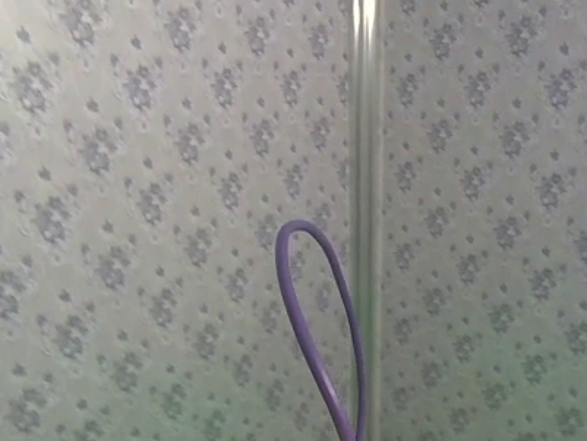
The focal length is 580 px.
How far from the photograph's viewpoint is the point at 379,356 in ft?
3.259

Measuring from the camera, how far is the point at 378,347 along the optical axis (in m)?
0.993

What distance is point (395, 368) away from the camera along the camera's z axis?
973 mm

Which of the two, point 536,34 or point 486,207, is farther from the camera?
point 486,207

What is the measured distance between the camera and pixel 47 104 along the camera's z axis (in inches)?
23.57

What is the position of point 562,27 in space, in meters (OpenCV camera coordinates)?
(0.329, -0.236, 0.694)

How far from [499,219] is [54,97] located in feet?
1.874

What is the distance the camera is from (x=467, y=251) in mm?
837

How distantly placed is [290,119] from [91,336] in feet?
1.286

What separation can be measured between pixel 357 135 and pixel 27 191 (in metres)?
0.496

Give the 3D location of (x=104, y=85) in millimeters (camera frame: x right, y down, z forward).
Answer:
(-197, -140, 637)

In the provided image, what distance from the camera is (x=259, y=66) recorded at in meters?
0.780

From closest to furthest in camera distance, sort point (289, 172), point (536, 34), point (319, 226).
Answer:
point (536, 34)
point (289, 172)
point (319, 226)

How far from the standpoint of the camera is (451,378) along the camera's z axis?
2.930 feet

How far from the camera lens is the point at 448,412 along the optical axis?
2.970ft

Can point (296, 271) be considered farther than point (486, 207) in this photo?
Yes

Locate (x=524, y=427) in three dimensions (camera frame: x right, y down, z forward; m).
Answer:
(0.347, 0.309, 0.810)

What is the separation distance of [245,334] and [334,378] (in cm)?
23.7

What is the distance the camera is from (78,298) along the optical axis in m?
0.639

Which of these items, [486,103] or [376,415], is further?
[376,415]

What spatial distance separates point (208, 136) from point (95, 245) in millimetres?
192

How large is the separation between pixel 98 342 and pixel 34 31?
327 mm

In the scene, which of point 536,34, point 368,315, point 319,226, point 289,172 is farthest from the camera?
point 368,315
